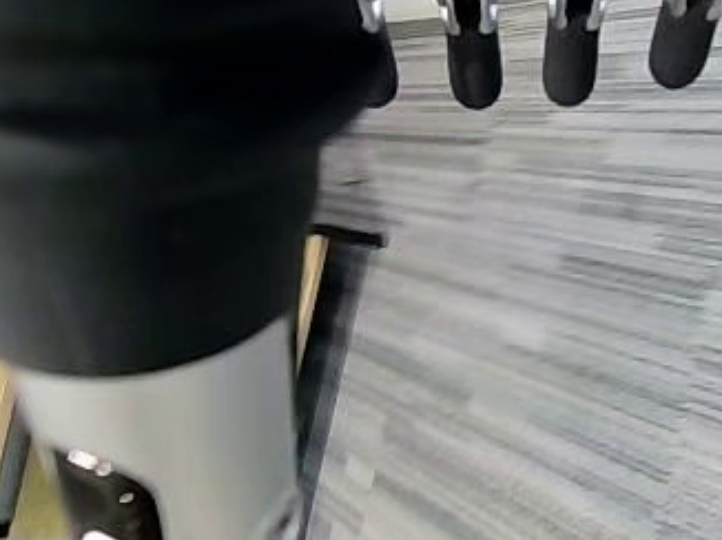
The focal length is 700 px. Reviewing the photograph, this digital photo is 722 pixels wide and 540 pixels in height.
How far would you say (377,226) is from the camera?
1102 millimetres

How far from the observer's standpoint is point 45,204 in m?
0.050

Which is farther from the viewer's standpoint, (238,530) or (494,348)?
(494,348)

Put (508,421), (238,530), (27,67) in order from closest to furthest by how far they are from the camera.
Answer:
(27,67) → (238,530) → (508,421)

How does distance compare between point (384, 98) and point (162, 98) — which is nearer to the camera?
point (162, 98)

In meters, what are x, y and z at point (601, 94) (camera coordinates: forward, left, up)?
(0.798, -0.288, 0.212)

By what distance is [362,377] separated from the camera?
42.50 inches

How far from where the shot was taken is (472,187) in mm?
949

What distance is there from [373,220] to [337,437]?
344 millimetres

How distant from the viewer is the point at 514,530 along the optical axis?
822mm

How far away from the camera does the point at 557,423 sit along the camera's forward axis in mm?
793

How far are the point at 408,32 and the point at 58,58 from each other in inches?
44.39

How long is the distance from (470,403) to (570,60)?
77.3 centimetres

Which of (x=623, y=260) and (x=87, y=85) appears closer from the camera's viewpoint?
(x=87, y=85)

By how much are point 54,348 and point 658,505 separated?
74.4 cm

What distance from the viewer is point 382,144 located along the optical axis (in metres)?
1.119

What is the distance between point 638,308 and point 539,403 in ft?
0.566

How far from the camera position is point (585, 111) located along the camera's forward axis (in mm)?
814

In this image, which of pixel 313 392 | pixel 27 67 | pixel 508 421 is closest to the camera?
pixel 27 67

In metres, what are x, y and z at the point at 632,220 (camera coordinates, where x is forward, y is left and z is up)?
(0.748, -0.304, 0.056)

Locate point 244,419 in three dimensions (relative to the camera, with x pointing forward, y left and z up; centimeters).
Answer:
(6.4, 1.0, -1.3)

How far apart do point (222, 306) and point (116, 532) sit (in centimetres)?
2.4

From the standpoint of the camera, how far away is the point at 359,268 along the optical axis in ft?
3.672
